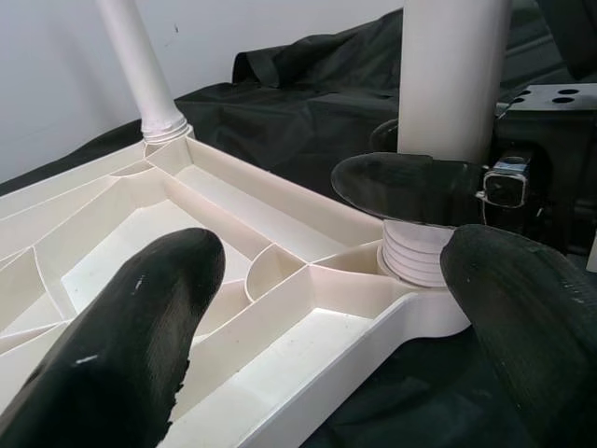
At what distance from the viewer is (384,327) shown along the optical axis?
0.544 ft

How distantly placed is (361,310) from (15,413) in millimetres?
160

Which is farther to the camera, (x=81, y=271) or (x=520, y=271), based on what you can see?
(x=81, y=271)

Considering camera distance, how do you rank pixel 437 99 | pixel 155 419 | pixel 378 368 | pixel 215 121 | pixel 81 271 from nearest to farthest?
pixel 155 419
pixel 437 99
pixel 378 368
pixel 81 271
pixel 215 121

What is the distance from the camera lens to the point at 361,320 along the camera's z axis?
0.641 ft

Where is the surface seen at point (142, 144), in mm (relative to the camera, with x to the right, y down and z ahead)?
(-176, -87, 416)

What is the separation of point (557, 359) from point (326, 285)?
0.462ft

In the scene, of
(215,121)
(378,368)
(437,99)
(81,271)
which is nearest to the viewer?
(437,99)

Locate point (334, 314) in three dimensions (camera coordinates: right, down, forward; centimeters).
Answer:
(1.8, 4.9, 20.3)

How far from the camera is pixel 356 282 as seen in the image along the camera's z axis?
18.7 cm

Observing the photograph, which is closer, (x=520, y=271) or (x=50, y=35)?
(x=520, y=271)

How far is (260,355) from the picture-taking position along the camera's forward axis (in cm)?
19.2

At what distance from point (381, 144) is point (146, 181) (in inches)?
10.19

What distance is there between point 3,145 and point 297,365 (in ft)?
1.730

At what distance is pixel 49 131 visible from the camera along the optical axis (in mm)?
525

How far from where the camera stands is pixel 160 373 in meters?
0.065

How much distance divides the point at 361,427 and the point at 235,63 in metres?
0.625

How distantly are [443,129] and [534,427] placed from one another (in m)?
0.098

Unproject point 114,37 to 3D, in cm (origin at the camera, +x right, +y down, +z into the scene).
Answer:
(-18.4, -18.2, 36.8)

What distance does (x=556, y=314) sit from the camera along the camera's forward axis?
6.1cm

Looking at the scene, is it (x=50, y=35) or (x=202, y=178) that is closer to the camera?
(x=202, y=178)

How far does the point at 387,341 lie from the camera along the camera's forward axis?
0.562 ft

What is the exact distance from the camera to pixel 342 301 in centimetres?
19.8
